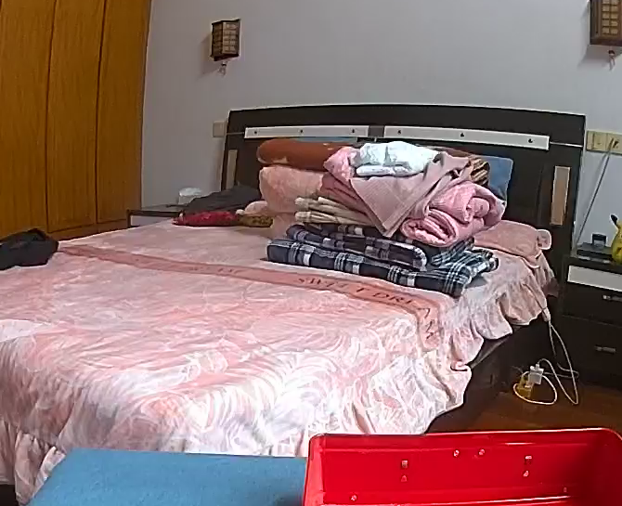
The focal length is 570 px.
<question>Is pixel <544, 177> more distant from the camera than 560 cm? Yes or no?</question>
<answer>No.</answer>
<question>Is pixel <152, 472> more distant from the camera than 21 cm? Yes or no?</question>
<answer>Yes.</answer>
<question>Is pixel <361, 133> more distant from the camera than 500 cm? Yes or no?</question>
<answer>No.</answer>
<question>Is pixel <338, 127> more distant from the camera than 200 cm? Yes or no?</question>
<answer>Yes.</answer>
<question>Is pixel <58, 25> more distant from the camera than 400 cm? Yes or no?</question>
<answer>No.</answer>
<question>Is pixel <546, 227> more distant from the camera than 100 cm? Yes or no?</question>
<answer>Yes.</answer>
